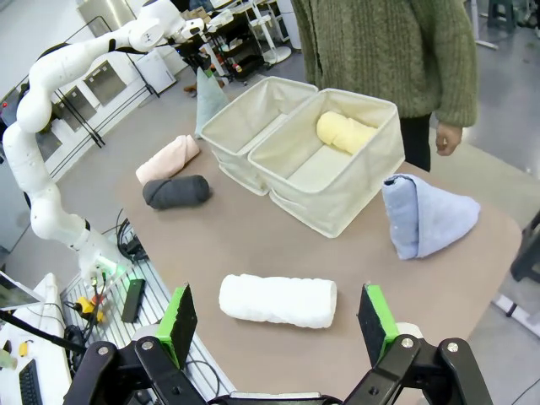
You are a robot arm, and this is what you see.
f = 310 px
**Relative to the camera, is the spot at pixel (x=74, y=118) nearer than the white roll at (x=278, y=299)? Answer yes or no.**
no

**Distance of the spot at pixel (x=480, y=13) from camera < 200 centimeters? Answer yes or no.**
no

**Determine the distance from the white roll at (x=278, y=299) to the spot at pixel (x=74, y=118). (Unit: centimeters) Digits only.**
431.6

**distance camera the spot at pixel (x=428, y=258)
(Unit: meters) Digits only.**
0.512

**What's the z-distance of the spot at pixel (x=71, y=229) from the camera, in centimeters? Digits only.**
83.8

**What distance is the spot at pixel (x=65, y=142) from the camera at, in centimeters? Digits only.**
356.7

